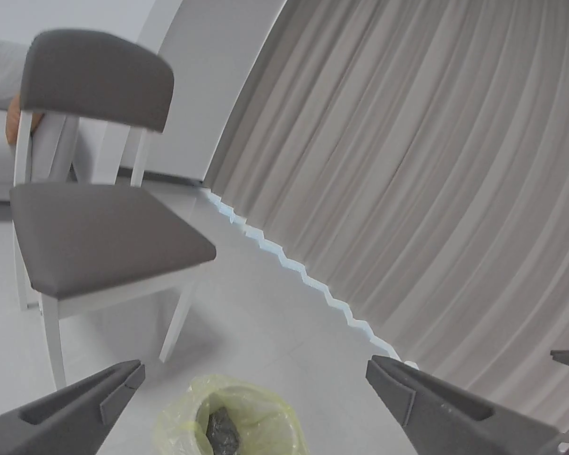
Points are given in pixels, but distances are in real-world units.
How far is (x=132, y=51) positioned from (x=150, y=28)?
583 millimetres

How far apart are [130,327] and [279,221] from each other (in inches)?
51.66

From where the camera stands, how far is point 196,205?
6.369 feet

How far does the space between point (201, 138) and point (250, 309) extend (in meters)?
1.636

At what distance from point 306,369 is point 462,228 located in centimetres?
106.5

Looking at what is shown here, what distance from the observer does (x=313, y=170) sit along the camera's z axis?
1731 millimetres

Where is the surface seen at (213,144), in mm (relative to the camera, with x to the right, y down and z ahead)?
(-655, -795, 2200)

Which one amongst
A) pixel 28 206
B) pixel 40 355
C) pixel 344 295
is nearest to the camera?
pixel 28 206

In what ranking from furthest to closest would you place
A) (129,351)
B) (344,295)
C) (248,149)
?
(248,149), (344,295), (129,351)

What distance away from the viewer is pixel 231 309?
1038 mm

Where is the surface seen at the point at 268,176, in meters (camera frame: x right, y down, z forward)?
(-0.121, -0.395, 1.886)

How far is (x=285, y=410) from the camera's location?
45.4 cm

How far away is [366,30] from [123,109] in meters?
1.856

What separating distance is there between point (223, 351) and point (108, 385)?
33.94 inches

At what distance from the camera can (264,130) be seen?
1.940m

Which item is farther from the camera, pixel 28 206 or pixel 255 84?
pixel 255 84

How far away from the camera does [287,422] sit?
0.434m

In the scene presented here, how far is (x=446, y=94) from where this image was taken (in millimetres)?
1246

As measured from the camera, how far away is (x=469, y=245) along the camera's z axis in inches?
46.37

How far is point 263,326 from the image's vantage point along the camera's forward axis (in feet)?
3.408

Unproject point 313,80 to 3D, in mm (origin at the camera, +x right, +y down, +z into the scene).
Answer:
(248, -1119, 1729)

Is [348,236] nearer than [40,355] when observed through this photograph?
No

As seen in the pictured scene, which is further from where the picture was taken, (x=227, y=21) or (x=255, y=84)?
(x=255, y=84)
